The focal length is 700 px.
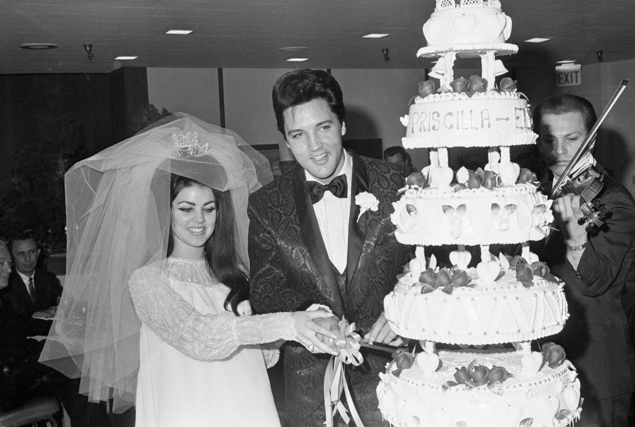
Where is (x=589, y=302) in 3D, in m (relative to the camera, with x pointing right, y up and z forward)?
(1.04, -0.34, 2.68)

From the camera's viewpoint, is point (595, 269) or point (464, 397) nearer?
point (464, 397)

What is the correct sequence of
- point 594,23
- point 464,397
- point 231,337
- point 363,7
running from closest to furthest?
point 464,397, point 231,337, point 363,7, point 594,23

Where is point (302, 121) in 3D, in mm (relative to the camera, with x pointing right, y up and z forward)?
(-52, 322, 2455)

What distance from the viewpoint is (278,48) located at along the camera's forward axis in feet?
30.7

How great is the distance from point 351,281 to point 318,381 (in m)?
0.40

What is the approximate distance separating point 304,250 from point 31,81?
9.64 metres

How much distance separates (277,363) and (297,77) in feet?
5.01

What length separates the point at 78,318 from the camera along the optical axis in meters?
2.94

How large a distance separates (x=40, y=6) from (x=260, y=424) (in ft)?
16.1

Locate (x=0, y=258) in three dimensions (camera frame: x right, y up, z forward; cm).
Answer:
(-238, -34, 527)

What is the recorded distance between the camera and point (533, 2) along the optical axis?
22.7 ft

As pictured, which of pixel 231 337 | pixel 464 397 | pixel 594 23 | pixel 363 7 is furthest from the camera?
pixel 594 23

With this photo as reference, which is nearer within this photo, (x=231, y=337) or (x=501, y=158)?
(x=501, y=158)

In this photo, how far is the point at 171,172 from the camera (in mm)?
2646

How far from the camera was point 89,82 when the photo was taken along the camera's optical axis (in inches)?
437

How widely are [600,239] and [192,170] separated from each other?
1.52m

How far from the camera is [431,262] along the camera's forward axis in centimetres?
226

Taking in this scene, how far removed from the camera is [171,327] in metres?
2.51

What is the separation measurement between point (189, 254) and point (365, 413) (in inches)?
36.1

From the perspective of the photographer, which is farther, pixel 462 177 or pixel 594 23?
pixel 594 23

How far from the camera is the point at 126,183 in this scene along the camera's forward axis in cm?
270

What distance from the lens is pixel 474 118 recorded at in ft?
6.25
